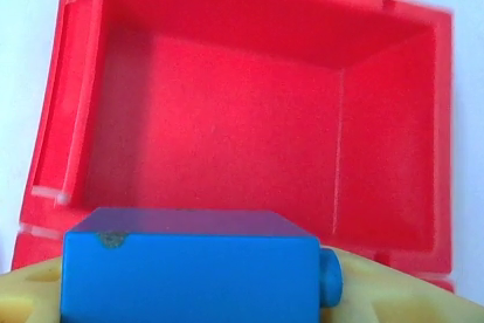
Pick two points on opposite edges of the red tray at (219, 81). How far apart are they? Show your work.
Actual size ≈ 18.2 cm
Opposite edges: (49, 82), (449, 124)
Size in pixels = sqrt((449 - 49)^2 + (124 - 82)^2) = 402 px
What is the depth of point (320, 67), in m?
0.28
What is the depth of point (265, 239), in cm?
6.9
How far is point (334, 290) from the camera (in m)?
0.07
